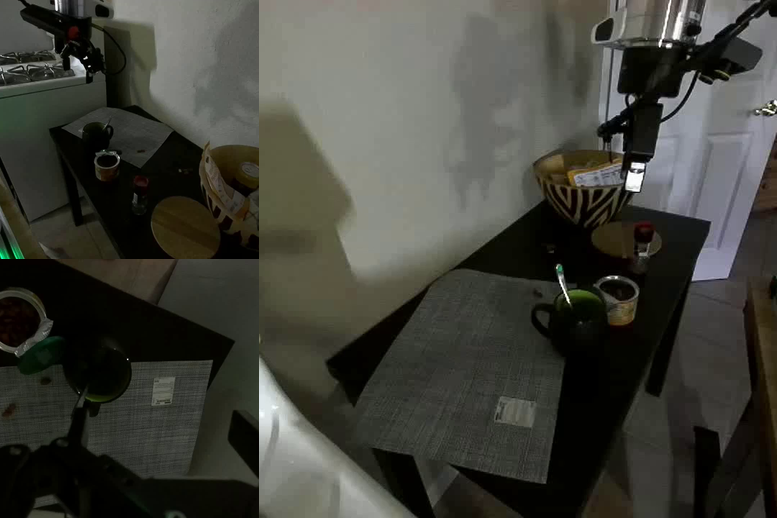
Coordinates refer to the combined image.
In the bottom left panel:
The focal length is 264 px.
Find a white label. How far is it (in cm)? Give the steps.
Location: (163, 390)
Endpoints: (151, 390), (174, 392)
Size in the image = √((174 - 151)² + (392 - 390)²) = 23 px
Real size ≈ 4.7 cm
Distance = focal length · real size / size in the image = 264 · 4.7 / 23 = 53.9 cm
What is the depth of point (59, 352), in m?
0.44
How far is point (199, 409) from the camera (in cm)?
57.8
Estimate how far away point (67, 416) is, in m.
0.52
